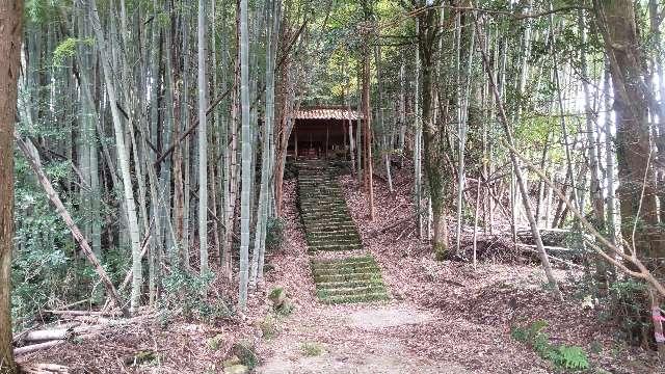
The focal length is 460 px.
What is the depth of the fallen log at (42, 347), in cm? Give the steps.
Endpoints: (13, 353), (64, 340)
Actual span ~ 36.6 cm
Span in pixels = sqrt((64 - 13)**2 + (353 - 340)**2) = 53 px
Depth = focal length * actual span / span in pixels = 460 * 36.6 / 53 = 317.7 cm
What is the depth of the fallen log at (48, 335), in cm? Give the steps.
Endpoints: (22, 338), (68, 332)
Actual span ~ 34.5 cm
Span in pixels = sqrt((68 - 22)**2 + (338 - 332)**2) = 46 px
Depth = focal length * actual span / span in pixels = 460 * 34.5 / 46 = 345.0 cm
